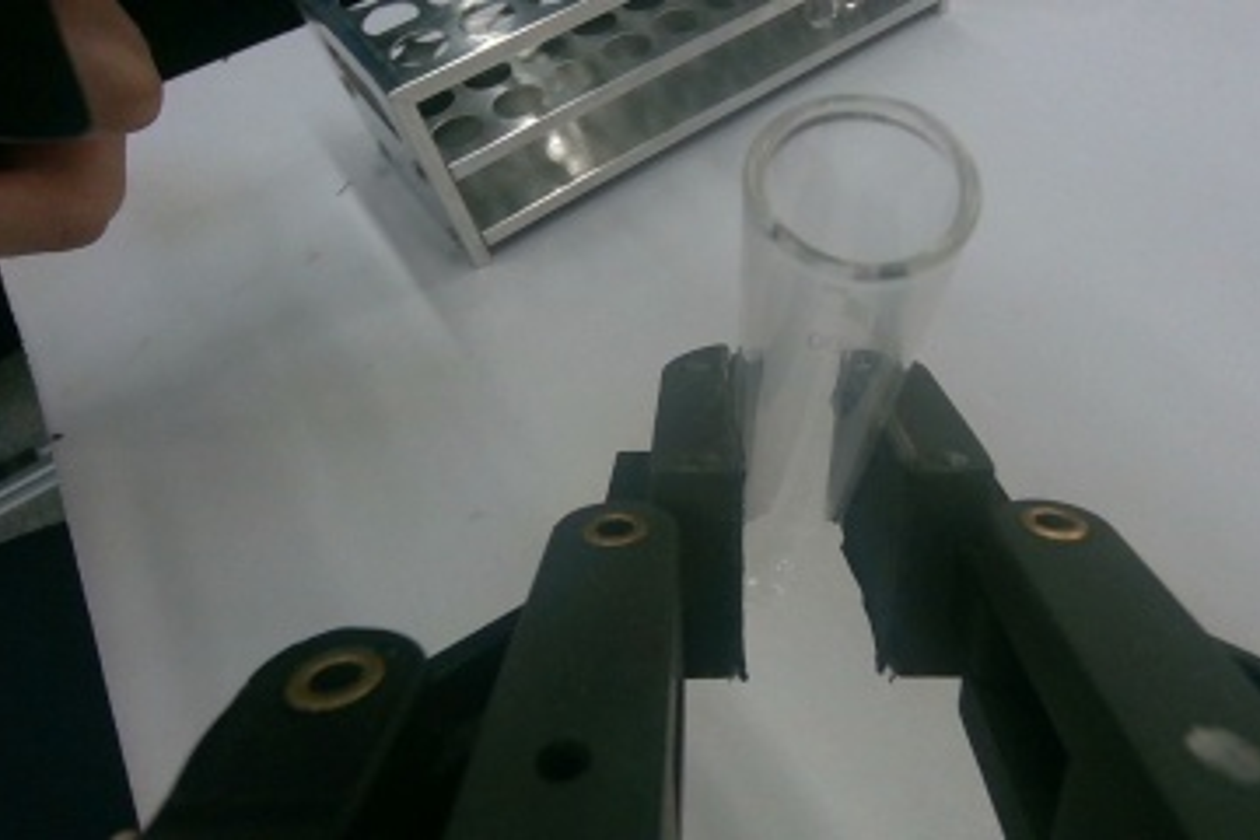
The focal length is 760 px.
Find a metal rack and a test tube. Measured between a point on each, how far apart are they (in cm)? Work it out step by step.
Metal rack: pixel (519, 96), depth ≈ 26.1 cm
Test tube: pixel (862, 173), depth ≈ 7.3 cm
Gap in the image plane ≈ 12.3 cm
Depth gap = 26.1 - 7.3 = 18.8 cm
Total distance = sqrt(gap in the image plane^2 + depth gap^2) = sqrt(12.3^2 + 18.8^2) = 22.5 cm
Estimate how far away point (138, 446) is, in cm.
25.2
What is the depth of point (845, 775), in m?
0.174
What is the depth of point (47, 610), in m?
0.243
